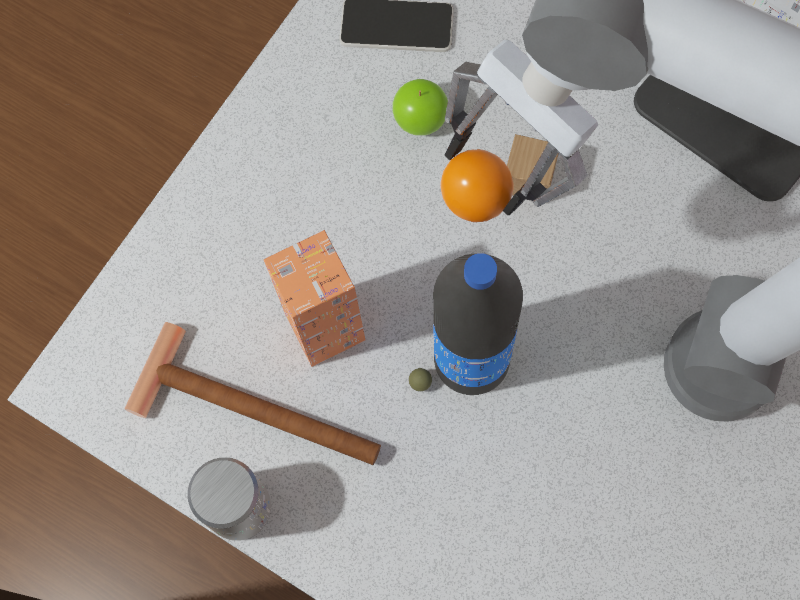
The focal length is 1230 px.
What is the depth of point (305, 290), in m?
1.25
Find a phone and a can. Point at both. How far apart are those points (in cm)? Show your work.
Phone: at (397, 25), depth: about 155.2 cm
Can: at (229, 499), depth: about 127.1 cm
Offset across the image: about 57.9 cm
Depth offset = 155.2 - 127.1 = 28.1 cm
Total distance = sqrt(offset across the image^2 + depth offset^2) = sqrt(57.9^2 + 28.1^2) = 64.4 cm
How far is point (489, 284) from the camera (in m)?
1.13
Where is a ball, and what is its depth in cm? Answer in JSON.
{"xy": [420, 379], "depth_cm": 139.0}
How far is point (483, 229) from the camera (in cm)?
147.3
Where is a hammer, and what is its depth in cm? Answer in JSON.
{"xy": [235, 400], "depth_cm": 139.1}
